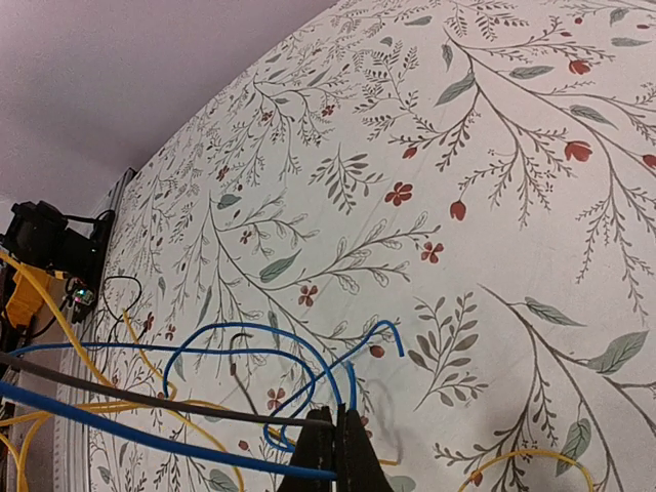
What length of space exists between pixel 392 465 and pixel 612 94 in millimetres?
229

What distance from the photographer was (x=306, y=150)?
27.3cm

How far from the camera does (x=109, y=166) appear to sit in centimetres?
58.7

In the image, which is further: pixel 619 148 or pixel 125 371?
pixel 125 371

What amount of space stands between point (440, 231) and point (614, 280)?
9.0 cm

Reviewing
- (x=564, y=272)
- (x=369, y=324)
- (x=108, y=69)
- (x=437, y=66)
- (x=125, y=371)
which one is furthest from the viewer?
(x=108, y=69)

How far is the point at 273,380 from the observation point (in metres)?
0.186

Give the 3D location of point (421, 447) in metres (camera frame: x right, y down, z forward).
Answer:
(0.039, 0.086, 0.127)

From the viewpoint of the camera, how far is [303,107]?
31.2cm

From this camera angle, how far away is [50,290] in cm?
61.4

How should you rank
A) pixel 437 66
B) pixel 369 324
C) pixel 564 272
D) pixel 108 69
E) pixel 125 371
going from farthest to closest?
1. pixel 108 69
2. pixel 125 371
3. pixel 437 66
4. pixel 369 324
5. pixel 564 272

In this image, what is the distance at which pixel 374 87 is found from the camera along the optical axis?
0.267m

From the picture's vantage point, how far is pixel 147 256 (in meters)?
0.354

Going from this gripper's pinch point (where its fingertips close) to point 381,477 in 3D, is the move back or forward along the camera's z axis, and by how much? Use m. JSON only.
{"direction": "back", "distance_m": 0.034}

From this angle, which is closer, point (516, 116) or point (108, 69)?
point (516, 116)

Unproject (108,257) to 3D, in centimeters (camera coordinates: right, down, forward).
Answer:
(-32.4, 2.0, 44.2)

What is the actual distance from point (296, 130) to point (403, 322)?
204 mm

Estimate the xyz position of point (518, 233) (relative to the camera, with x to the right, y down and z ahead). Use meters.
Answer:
(0.089, -0.005, 0.148)

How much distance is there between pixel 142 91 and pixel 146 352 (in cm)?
46.0

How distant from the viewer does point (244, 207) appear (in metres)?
0.284

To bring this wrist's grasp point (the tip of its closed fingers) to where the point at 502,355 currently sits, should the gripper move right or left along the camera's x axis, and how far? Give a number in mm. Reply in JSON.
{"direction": "right", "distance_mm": 70}

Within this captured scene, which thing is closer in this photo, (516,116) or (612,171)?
(612,171)

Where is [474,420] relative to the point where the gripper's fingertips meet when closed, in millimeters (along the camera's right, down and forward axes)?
(57, 19, 28)

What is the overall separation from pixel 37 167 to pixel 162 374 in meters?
0.600

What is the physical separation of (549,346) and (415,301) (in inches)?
2.64

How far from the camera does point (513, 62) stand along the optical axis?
197mm

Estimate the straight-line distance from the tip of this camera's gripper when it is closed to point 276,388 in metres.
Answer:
0.097
